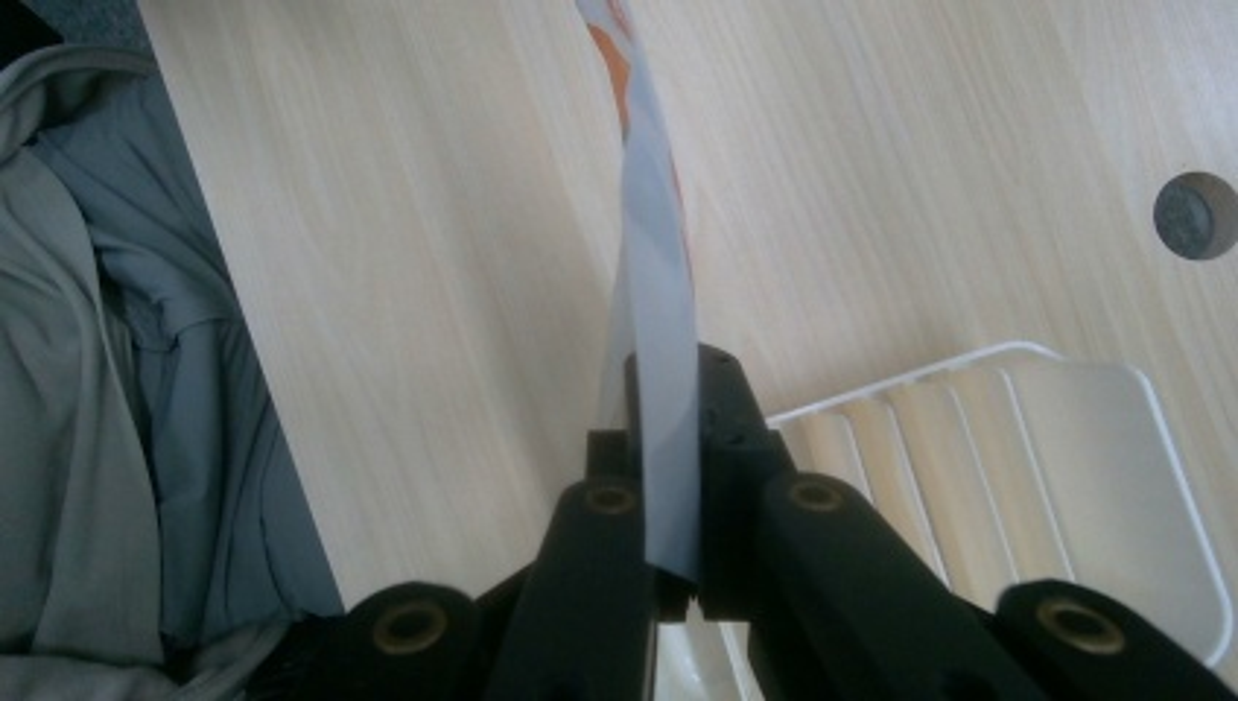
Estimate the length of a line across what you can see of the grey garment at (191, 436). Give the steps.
Real size ≈ 34.9 cm
Edge pixels: (85, 117), (253, 621)
Size in the image = √((253 − 85)² + (621 − 117)²) = 531 px
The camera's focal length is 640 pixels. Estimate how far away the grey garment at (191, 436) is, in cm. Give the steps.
Distance = focal length × real size / size in the image = 640 × 34.9 / 531 = 42.1 cm
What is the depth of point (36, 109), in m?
0.42
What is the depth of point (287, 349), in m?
0.34
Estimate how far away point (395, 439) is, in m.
0.34
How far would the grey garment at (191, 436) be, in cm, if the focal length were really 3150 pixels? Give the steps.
Distance = focal length × real size / size in the image = 3150 × 34.9 / 531 = 207.0 cm
